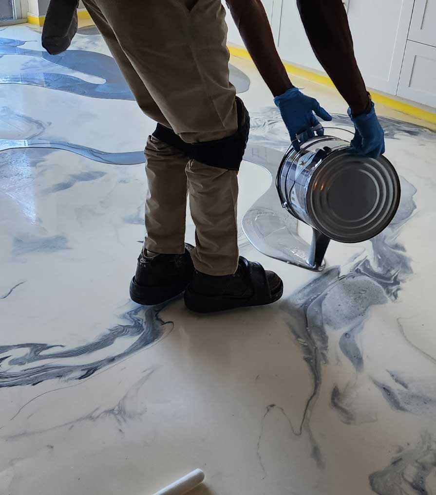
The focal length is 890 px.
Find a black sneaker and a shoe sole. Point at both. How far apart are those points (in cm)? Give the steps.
Black sneaker: pixel (233, 288), depth ~ 249.6 cm
Shoe sole: pixel (219, 304), depth ~ 250.0 cm
Difference in the image plane ~ 6.0 cm
Depth difference = 250.0 - 249.6 = 0.4 cm
Total distance = sqrt(difference in the image plane**2 + depth difference**2) = sqrt(6.0**2 + 0.4**2) = 6.0 cm
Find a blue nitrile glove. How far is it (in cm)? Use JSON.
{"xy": [300, 116], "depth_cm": 244.0}
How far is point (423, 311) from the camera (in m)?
2.56
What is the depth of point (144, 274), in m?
2.52
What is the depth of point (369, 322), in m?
2.52
